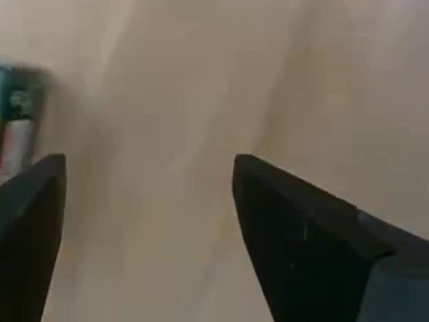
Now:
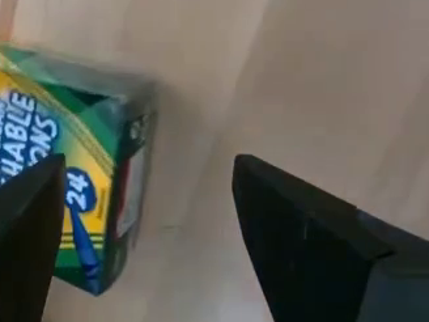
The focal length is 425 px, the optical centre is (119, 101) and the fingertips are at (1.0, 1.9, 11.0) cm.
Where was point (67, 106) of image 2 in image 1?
out of view
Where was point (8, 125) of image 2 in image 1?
out of view
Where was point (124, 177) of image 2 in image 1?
[6, 135]
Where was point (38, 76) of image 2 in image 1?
out of view
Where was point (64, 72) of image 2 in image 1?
out of view
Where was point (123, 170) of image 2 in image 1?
[6, 129]
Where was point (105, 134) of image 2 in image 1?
out of view
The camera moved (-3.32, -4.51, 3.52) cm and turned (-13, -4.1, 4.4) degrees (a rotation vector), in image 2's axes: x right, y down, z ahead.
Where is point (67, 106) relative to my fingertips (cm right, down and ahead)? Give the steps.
Match in image 1: out of view, so can't triangulate
Depth ≈ 12.6 cm
Right of the camera = (x - centre x) * depth / focal length = (67 - 119) * 12.6 / 425 = -1.5 cm
Down from the camera = (y - centre y) * depth / focal length = (106 - 101) * 12.6 / 425 = 0.1 cm
Offset = (right, down, depth) - fingertips = (-1.5, 0.1, 12.6) - (1.0, 1.9, 11.0) = (-2.5, -1.8, 1.6) cm
Between the fingers? no
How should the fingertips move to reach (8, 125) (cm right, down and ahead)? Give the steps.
Match in image 1: out of view, so can't triangulate
Depth ≈ 13.6 cm
Right of the camera = (x - centre x) * depth / focal length = (8 - 119) * 13.6 / 425 = -3.6 cm
Down from the camera = (y - centre y) * depth / focal length = (125 - 101) * 13.6 / 425 = 0.8 cm
Offset = (right, down, depth) - fingertips = (-3.6, 0.8, 13.6) - (1.0, 1.9, 11.0) = (-4.6, -1.1, 2.6) cm
Between the fingers? no
